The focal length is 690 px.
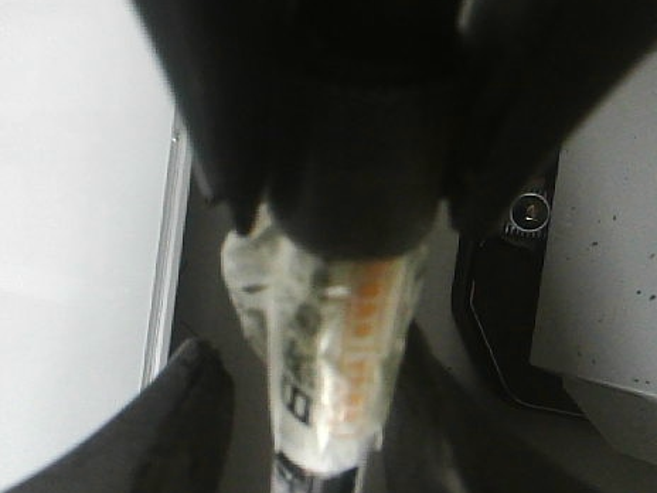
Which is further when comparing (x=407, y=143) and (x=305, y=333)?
(x=305, y=333)

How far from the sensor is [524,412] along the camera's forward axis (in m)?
1.009

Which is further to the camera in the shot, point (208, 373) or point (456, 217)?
point (208, 373)

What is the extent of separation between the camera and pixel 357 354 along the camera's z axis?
91mm

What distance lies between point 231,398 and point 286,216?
58 millimetres

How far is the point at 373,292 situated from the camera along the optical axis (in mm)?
85

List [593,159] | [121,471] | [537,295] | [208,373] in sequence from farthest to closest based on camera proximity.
[537,295], [593,159], [208,373], [121,471]

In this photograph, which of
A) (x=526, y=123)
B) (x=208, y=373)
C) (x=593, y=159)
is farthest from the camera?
(x=593, y=159)

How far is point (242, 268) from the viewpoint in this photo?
0.090 m

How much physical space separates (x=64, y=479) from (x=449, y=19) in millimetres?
67

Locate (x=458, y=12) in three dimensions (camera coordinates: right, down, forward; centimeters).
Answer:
(1.1, -2.0, 6.0)

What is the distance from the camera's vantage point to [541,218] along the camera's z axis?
877 millimetres

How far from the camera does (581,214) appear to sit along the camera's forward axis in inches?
31.38

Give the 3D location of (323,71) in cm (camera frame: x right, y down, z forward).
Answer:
(0.0, -1.6, 6.5)

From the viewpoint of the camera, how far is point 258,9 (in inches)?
2.56

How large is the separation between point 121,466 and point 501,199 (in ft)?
0.183

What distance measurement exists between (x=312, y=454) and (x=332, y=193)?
0.048m

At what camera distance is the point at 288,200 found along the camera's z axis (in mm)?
77

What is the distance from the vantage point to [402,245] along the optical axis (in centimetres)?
8.0

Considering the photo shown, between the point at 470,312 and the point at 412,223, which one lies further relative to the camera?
the point at 470,312

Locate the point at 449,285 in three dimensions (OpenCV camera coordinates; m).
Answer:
(0.187, 0.060, 1.082)

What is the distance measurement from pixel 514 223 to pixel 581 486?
85.4 cm
